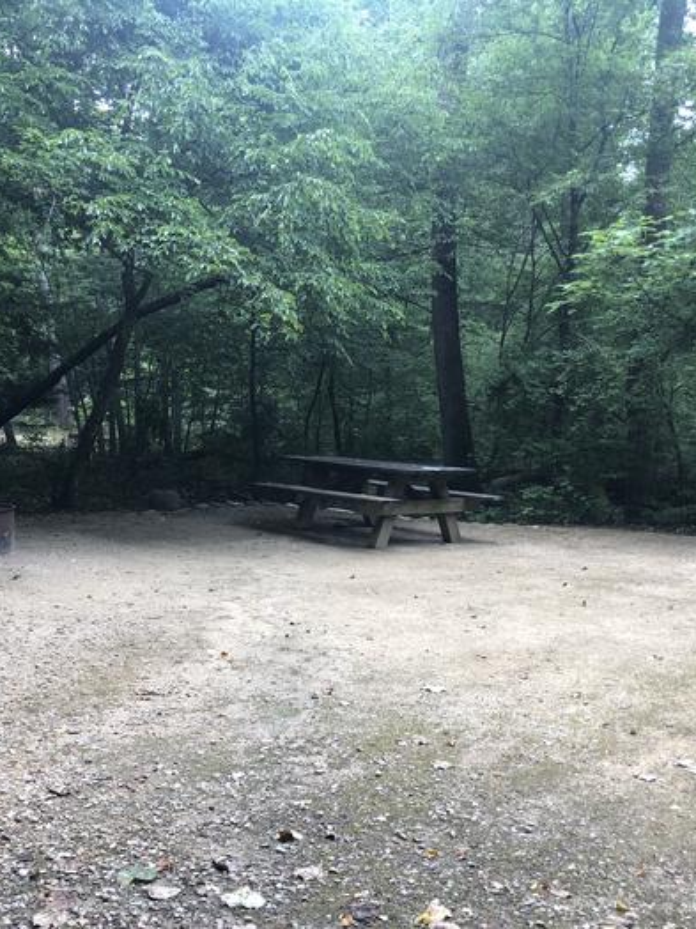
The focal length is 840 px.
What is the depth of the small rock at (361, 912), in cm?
196.1
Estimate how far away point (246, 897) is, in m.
1.99
